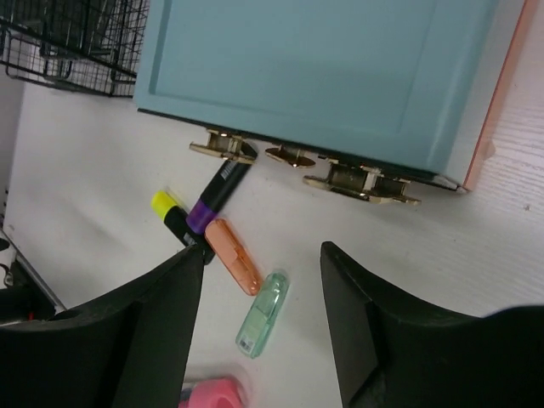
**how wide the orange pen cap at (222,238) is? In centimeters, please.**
The orange pen cap at (222,238): about 2.4 centimeters.

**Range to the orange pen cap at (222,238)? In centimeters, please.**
I'd estimate 32.7 centimeters.

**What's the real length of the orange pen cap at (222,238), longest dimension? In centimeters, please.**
Maybe 8.4 centimeters.

